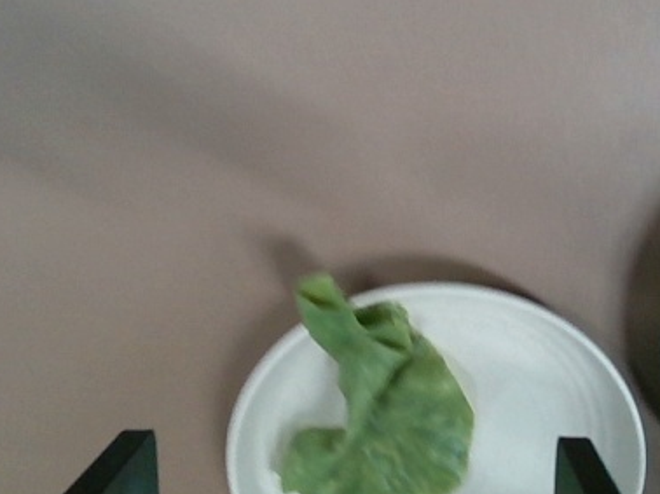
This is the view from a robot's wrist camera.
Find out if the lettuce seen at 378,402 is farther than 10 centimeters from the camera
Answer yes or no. yes
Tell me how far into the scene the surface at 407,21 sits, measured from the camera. 27 centimeters
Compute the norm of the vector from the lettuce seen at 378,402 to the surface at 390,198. 9 centimeters
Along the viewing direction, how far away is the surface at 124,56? 30 centimeters
